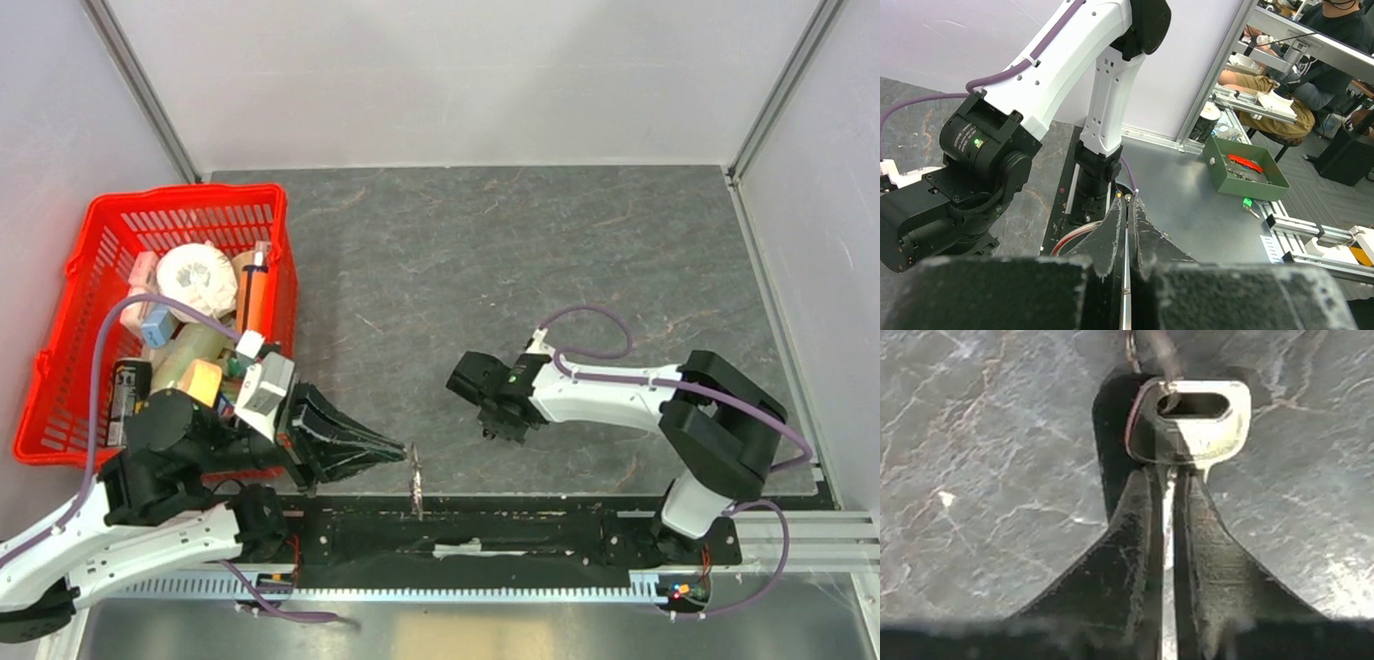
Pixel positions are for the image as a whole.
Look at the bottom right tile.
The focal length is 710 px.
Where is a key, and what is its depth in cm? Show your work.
Pixel: (1204, 421)
Edges: (1129, 423), (1250, 426)
Apparent size = √((1250 − 1129)² + (426 − 423)²) = 121 px
Physical size ≈ 2.5 cm
Depth = focal length × physical size ÷ apparent size = 710 × 2.5 ÷ 121 = 14.7 cm
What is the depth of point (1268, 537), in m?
0.159
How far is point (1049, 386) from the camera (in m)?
0.149
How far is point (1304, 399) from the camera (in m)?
0.141
